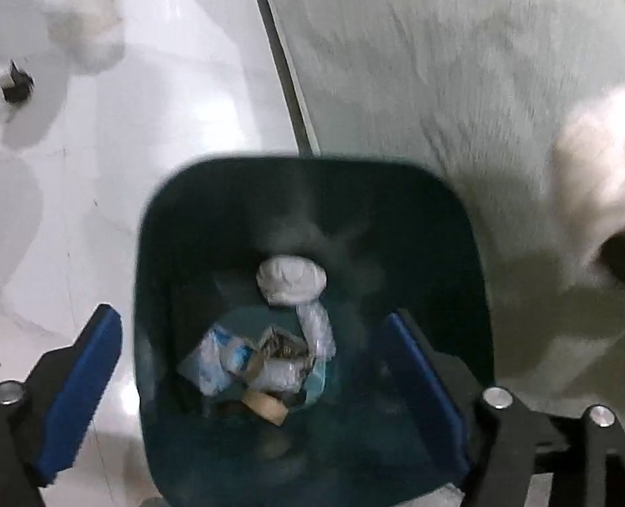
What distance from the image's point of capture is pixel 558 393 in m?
0.204

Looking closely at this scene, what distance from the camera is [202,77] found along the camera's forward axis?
55.7cm

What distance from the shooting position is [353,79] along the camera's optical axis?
0.363 m

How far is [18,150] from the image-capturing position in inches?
17.32

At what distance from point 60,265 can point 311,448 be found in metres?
0.374

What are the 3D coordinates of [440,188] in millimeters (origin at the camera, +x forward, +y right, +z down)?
(278, 92, -44)

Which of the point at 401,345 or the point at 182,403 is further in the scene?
the point at 182,403

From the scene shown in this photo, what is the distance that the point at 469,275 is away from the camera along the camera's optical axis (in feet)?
0.919

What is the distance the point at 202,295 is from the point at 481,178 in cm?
34.7

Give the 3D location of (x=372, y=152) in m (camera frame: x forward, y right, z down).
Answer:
(0.357, 0.055, -0.089)

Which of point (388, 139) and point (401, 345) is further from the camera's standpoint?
point (388, 139)

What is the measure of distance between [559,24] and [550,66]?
2.9 cm

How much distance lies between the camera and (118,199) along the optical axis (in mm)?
479

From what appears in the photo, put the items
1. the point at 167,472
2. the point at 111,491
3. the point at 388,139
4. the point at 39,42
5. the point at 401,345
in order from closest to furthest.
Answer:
the point at 401,345 < the point at 167,472 < the point at 388,139 < the point at 111,491 < the point at 39,42

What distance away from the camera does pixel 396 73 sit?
302 mm

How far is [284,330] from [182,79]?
0.389 m

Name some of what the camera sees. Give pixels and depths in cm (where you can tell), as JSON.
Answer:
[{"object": "tan cardboard ring", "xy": [263, 406]}, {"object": "white wad", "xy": [289, 280], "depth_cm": 46.4}, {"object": "dark teal bin", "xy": [306, 167], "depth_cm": 26.1}]

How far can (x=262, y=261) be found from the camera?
478 mm
